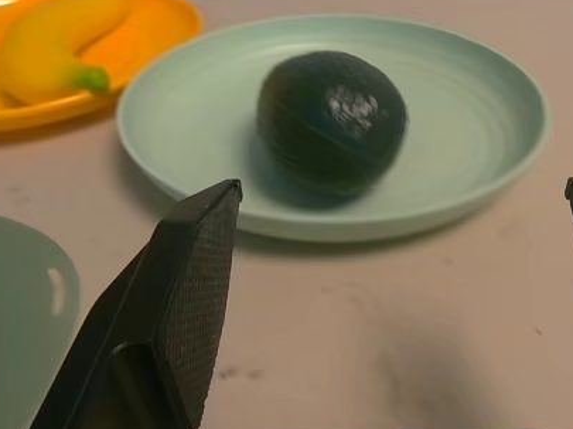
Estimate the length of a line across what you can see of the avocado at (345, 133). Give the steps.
True span ≈ 5.5 cm
Opposite edges: (277, 65), (384, 172)
Span in the image = √((384 − 277)² + (172 − 65)²) = 151 px
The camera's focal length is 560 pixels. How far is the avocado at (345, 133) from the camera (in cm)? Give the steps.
Depth = focal length × true span ÷ span in the image = 560 × 5.5 ÷ 151 = 20.4 cm
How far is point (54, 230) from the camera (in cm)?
20.5
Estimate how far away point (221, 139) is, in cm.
23.9
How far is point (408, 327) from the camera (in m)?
0.17
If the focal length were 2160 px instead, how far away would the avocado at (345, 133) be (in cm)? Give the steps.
Depth = focal length × true span ÷ span in the image = 2160 × 5.5 ÷ 151 = 78.7 cm
